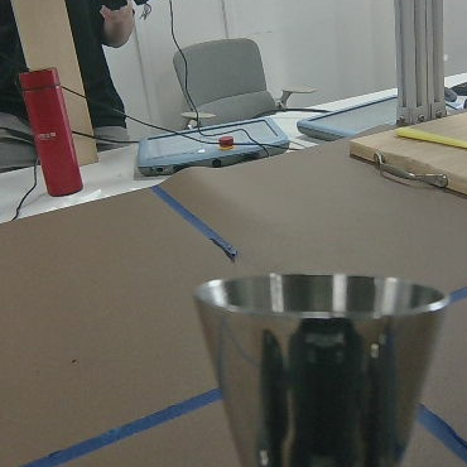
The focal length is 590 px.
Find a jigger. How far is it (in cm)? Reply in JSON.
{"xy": [319, 356], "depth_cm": 18.2}
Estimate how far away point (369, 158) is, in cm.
68.7
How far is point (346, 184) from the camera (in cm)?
62.4
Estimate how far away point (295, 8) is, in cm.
285.2
